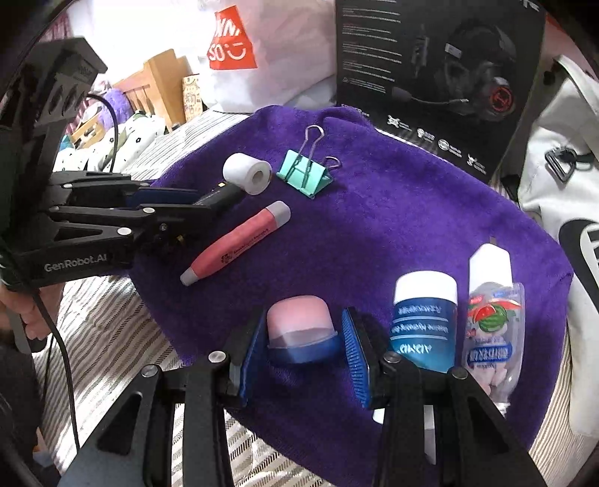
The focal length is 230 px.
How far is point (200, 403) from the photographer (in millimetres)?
52

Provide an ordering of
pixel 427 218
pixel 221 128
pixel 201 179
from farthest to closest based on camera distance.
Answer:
pixel 221 128, pixel 201 179, pixel 427 218

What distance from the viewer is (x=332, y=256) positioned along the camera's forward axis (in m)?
0.15

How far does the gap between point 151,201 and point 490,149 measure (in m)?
0.30

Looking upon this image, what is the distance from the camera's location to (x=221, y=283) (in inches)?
5.72

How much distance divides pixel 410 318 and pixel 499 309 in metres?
0.06

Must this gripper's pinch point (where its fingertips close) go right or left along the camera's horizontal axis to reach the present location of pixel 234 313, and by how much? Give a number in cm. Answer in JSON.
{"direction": "left", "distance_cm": 4.4}

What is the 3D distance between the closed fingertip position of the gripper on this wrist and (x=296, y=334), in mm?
24

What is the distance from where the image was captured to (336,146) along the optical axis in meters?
0.19

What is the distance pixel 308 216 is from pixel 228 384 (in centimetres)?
12.8

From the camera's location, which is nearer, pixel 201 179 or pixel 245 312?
pixel 245 312

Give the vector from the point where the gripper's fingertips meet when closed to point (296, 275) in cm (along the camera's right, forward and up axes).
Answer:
(-0.6, 1.5, 2.4)

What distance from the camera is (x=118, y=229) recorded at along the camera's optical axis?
0.08 meters

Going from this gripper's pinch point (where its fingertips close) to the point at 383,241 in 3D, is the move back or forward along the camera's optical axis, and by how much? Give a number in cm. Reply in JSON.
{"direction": "forward", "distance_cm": 2.3}

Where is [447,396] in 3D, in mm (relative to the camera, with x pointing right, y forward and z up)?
(49, 57, -48)

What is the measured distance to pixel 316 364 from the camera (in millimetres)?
116

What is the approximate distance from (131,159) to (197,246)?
2.835 ft

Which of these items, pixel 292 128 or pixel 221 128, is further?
pixel 221 128

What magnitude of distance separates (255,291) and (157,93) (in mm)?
805

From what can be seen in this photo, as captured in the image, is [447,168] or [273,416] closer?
[273,416]

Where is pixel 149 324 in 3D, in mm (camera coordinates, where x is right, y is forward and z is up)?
(-115, 136, -51)

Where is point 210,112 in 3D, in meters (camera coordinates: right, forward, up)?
(-0.157, 0.311, 0.239)

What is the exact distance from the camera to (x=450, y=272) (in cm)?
13.5

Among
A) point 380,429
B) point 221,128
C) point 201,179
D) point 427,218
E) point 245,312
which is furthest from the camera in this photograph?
point 221,128

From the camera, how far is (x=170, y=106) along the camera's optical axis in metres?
0.56

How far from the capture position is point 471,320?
0.11m

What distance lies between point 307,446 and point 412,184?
196mm
